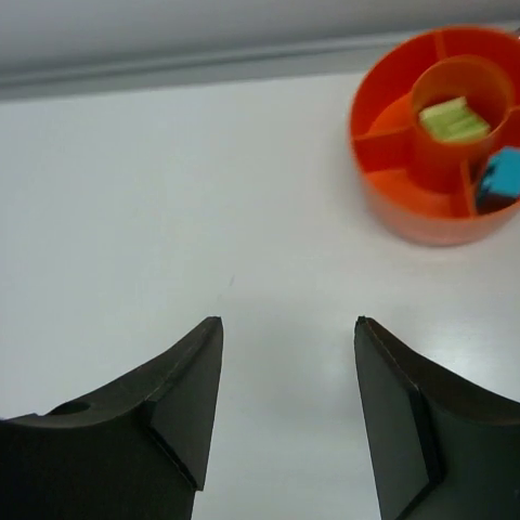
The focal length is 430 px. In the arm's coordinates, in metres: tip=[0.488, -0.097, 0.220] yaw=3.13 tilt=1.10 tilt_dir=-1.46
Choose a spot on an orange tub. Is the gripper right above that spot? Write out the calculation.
Orange tub: at (421, 179)
Going straight down, the gripper lands at: (351, 348)
Gap right in the picture ~ 0.066 m
Gap up in the picture ~ 0.130 m
Picture right, in the arm's axes = (cos(yaw), sin(yaw)) = (cos(3.13), sin(3.13)) = (-1.000, 0.012)
Picture up, in the arm's axes = (-sin(yaw), cos(yaw)) = (-0.012, -1.000)
Move = gap right * picture right + gap up * picture up = 0.066 * (-1.000, 0.012) + 0.130 * (-0.012, -1.000) = (-0.068, -0.129) m
Goal = tip + move = (0.488, -0.097) + (-0.068, -0.129) = (0.420, -0.226) m
Length of the move = sqrt((-0.068)**2 + (-0.129)**2) = 0.146 m
Lined up (within 0.02 m)? 0.146 >= 0.02, so no
